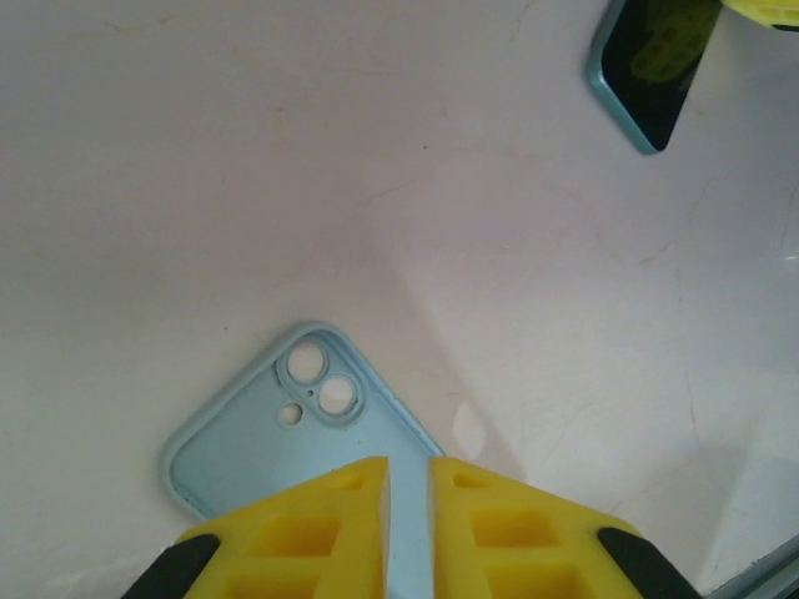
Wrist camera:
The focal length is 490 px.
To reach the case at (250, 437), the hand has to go left.
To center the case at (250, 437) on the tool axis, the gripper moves 5.3 cm left and 4.3 cm down.
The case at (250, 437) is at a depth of 16.6 cm.
